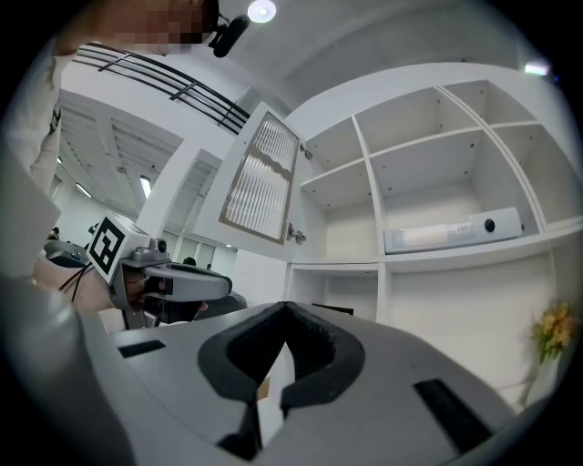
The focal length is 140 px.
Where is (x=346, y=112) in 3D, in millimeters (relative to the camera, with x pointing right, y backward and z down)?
(478, -892, -1030)

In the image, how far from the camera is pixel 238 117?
1.76 meters

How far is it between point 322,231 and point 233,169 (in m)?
0.44

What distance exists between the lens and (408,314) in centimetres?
33.0

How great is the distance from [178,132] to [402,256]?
1950 millimetres

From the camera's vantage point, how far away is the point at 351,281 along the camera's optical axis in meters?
0.51

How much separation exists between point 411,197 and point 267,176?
22.01 inches

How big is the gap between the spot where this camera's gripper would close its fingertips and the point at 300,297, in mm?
373

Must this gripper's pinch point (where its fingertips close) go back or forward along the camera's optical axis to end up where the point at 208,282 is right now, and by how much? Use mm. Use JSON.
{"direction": "forward", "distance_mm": 32}

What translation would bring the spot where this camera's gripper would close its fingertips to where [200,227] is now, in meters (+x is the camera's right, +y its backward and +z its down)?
(-0.189, -0.166, -0.066)

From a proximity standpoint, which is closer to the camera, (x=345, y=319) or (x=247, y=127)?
(x=345, y=319)

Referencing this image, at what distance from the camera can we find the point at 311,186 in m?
0.54

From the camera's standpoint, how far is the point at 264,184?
41.8 cm

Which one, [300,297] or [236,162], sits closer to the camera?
[236,162]

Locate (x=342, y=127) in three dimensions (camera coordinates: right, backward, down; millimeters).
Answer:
(252, -538, -507)

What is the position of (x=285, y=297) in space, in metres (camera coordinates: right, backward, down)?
(-0.014, -0.410, 0.198)

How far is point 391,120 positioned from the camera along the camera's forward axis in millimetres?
433

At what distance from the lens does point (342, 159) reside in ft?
2.35

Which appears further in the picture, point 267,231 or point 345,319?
point 267,231

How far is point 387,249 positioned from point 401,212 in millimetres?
319

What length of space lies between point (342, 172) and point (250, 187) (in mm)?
313

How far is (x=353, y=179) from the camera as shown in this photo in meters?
0.46

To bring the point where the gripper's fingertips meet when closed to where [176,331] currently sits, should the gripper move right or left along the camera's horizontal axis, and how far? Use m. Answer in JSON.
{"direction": "left", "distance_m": 0.051}

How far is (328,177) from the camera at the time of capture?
18.62 inches

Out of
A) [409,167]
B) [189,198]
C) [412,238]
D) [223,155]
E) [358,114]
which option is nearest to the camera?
[412,238]

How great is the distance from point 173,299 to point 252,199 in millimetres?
315

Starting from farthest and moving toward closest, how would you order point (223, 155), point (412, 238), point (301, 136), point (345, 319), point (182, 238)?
point (182, 238) → point (223, 155) → point (301, 136) → point (412, 238) → point (345, 319)
